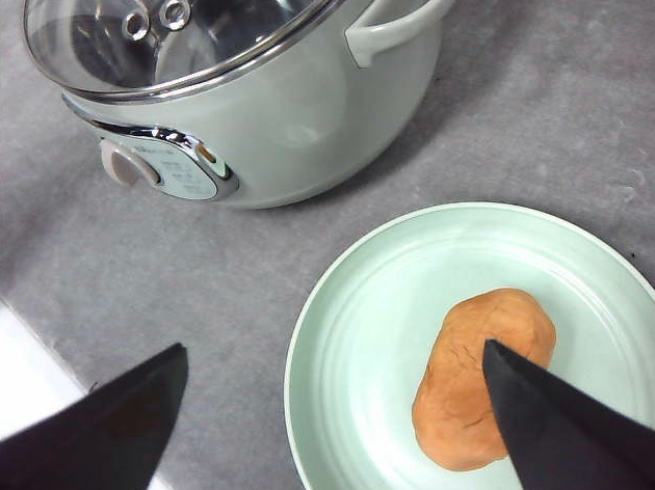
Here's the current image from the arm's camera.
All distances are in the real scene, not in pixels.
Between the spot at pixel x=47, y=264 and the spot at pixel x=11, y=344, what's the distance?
6.8 centimeters
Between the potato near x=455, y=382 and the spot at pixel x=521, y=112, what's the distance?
19.8 centimeters
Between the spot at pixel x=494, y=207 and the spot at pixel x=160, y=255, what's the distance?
24.6 centimeters
